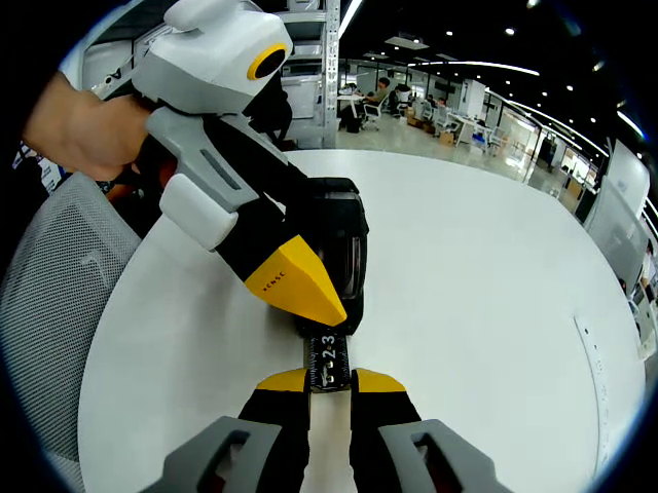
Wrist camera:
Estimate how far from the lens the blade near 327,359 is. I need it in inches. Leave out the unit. 4.6
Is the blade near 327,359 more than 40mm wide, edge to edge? no
